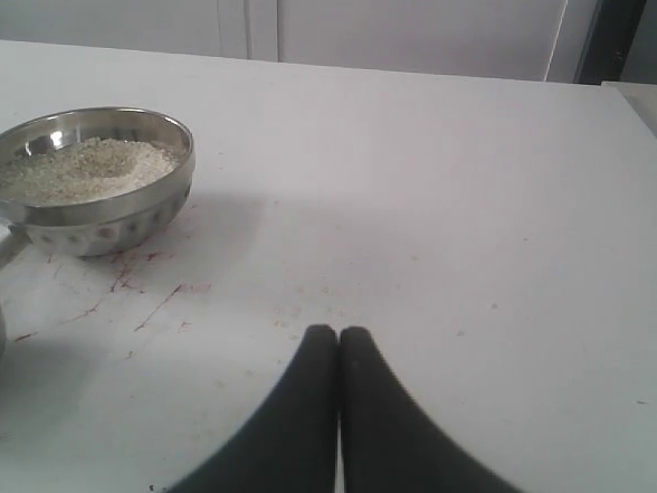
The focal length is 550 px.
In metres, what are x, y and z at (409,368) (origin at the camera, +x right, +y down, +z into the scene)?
(0.049, 0.073, 0.337)

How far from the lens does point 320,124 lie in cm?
59.2

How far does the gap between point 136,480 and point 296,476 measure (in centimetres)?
23.7

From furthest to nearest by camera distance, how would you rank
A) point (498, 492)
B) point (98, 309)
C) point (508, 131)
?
point (508, 131)
point (98, 309)
point (498, 492)

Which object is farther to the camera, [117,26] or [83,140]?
[117,26]

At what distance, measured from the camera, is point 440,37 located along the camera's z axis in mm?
878

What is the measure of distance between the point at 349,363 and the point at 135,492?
0.212 meters

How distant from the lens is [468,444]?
11.58 inches

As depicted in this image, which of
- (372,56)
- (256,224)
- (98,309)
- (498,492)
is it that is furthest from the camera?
(372,56)

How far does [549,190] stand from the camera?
0.506 meters

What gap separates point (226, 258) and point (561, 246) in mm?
263

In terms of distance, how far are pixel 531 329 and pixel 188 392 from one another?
0.723ft

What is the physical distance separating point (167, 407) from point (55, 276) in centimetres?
13.9

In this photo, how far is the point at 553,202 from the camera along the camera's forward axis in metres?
0.489

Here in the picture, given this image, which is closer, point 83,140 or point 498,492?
point 498,492

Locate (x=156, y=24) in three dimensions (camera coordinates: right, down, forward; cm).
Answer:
(-28.4, -36.8, 90.4)

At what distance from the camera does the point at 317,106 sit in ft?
2.063

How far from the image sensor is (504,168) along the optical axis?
0.533 meters

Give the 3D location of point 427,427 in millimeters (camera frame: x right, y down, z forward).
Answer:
(14, 25, 79)

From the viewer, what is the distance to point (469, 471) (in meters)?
0.069

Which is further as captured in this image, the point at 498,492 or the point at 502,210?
the point at 502,210

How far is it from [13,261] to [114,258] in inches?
2.61

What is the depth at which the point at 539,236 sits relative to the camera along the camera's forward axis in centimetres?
45.0
